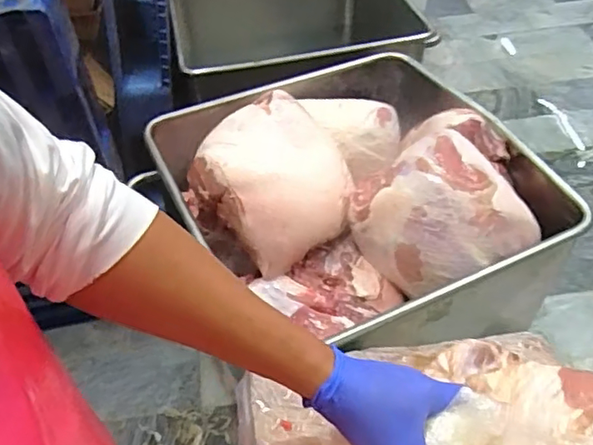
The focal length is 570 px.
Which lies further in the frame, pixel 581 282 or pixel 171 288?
pixel 581 282

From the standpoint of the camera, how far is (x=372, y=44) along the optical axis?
138.9 cm

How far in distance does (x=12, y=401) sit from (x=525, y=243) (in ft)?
2.872

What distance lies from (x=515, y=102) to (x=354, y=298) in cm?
152.5

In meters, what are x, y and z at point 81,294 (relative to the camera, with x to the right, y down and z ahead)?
(-0.157, 0.053, 0.410)

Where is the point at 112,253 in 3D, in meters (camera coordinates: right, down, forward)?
(-0.127, 0.022, 0.389)

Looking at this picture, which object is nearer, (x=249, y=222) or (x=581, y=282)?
(x=249, y=222)

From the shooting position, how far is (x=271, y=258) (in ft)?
3.372

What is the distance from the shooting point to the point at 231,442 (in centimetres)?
146.0

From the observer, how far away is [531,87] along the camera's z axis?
7.501 ft

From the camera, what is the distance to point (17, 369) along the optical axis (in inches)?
10.29

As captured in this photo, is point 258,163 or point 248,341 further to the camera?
point 258,163

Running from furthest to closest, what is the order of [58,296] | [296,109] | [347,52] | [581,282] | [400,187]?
[581,282], [347,52], [296,109], [400,187], [58,296]

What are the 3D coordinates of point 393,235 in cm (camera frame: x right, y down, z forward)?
(16.8, 2.2, 99.9)

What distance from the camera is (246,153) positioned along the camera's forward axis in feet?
3.386

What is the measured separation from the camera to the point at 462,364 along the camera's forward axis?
61.3 centimetres

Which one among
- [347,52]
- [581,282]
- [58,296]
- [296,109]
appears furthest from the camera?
[581,282]

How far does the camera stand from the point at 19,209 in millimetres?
339

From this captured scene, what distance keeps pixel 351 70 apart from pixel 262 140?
0.430 metres

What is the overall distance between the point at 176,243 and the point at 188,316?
55 mm

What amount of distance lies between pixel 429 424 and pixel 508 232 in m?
0.564

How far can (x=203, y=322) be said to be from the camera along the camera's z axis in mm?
423

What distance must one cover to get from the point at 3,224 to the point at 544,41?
2.594 meters
